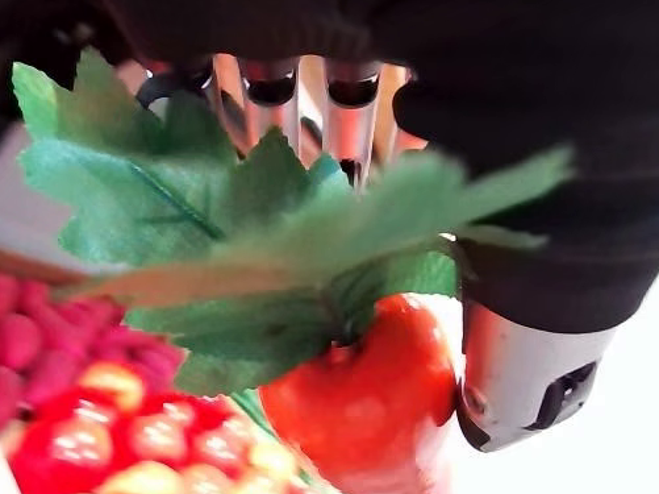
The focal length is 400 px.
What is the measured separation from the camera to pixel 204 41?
76mm

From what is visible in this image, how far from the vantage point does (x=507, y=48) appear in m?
0.047

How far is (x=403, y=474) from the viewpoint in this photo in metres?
0.104

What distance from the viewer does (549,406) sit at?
77mm

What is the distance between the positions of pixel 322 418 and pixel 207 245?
0.161 ft

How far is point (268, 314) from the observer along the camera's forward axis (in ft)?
0.299

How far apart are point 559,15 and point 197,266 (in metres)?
0.066

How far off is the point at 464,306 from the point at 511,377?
16 millimetres

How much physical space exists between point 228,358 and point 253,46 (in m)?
0.067

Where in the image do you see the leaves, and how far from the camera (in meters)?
(219, 215), 0.084 meters

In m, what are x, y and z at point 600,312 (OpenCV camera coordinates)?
(0.044, 0.011, 0.065)

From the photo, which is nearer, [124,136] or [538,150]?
[538,150]

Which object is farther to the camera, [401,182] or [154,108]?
[154,108]

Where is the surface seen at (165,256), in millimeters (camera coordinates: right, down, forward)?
(-35, 2, 84)

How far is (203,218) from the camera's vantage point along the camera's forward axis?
0.084 meters

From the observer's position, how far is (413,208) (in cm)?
6.2

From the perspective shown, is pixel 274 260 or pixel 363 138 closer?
pixel 274 260

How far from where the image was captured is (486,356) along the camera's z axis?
2.99 inches
